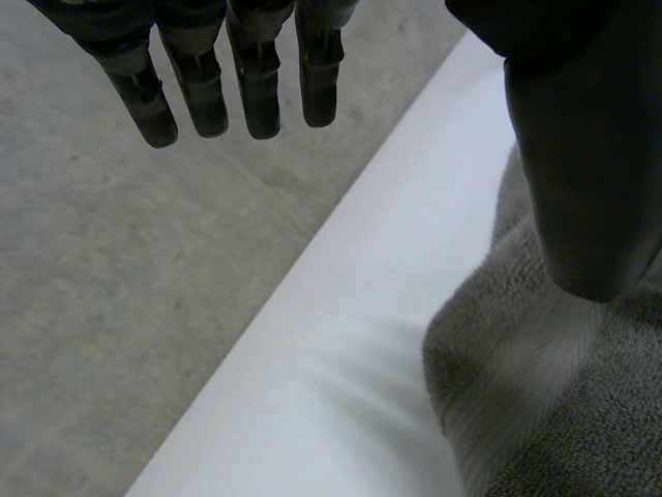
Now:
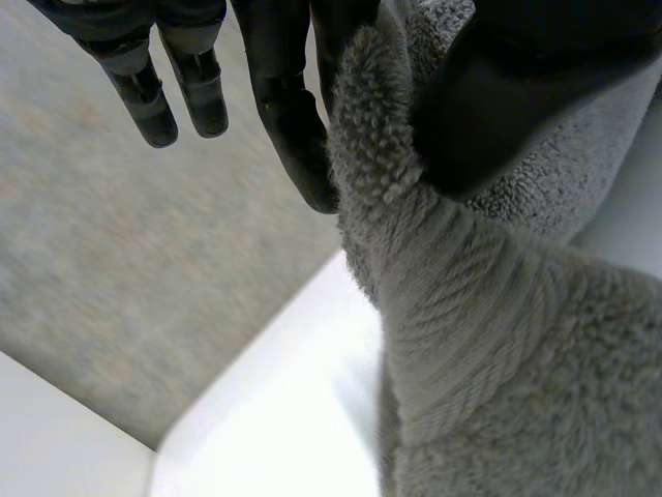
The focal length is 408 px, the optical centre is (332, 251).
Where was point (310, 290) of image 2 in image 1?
[240, 352]
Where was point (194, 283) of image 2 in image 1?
[97, 365]
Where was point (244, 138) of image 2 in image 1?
[143, 189]
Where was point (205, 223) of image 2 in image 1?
[104, 292]
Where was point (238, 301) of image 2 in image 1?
[155, 379]
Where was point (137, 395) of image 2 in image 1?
out of view
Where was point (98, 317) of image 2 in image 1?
out of view
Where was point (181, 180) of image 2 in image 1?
[68, 245]
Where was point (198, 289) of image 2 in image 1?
[102, 372]
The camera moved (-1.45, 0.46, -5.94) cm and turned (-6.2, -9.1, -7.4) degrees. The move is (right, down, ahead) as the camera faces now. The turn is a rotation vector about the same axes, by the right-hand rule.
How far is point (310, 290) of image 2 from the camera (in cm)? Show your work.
Same point in image 1: (240, 352)
Lens distortion: small
Without the rotation = (240, 352) rotated by (6.2, 9.1, 7.4) degrees = (298, 296)
Parallax in x = 298 − 310 = -12 px
Pixels from centre = 298 − 332 = -34 px
Depth = (focal length × move right − pixels from centre × move ahead) ÷ parallax = (408 × (-1.45) − (-34) × (-5.94)) ÷ (-12) = (-591.6 − 201.96) ÷ (-12) = -793.56 ÷ (-12) = 66.1 cm
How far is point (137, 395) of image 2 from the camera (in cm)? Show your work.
Same point in image 1: out of view, so can't triangulate
Depth ≈ 63.0 cm
